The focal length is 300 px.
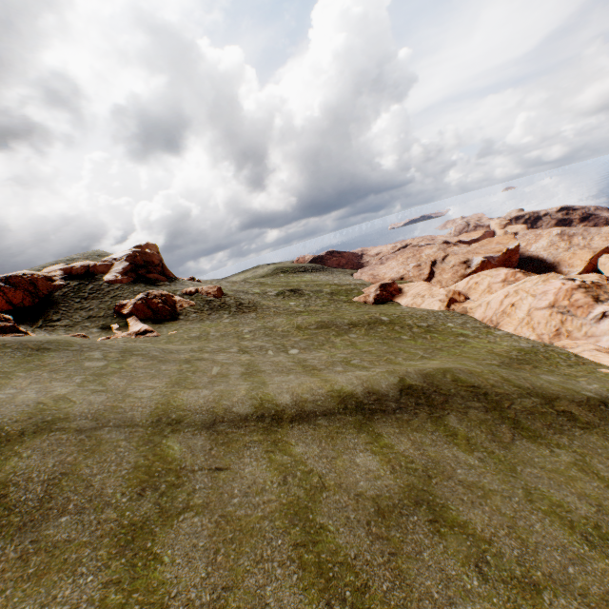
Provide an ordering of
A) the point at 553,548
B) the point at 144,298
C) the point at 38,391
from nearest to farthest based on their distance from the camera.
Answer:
the point at 553,548
the point at 38,391
the point at 144,298

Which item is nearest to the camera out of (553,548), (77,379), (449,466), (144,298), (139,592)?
(139,592)

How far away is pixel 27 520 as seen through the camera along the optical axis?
587 centimetres

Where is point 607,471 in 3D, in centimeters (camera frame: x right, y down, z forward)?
(1000, 551, 1005)

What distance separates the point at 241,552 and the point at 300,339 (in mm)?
23104

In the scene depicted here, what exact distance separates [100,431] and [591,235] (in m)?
100

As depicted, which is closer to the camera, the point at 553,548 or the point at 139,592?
the point at 139,592

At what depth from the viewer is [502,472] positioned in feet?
30.6

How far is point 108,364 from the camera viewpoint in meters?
14.8

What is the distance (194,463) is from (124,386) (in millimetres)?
5970

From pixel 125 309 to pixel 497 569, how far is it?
36266 mm

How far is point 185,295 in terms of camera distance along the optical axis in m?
38.9

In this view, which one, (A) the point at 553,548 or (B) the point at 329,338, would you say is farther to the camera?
(B) the point at 329,338

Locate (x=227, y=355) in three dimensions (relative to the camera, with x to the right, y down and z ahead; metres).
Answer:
(-5.37, 3.57, 21.36)

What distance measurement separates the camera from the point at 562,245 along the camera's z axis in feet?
246

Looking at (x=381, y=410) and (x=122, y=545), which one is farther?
(x=381, y=410)

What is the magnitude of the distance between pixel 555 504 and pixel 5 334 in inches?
1075

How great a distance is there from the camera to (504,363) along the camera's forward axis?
2130 cm

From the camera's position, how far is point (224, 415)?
33.9 ft

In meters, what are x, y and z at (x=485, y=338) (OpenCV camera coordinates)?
(17.68, 3.30, 29.70)

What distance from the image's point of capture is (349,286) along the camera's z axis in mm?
62812

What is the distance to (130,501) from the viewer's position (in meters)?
6.57

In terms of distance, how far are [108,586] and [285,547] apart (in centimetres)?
306
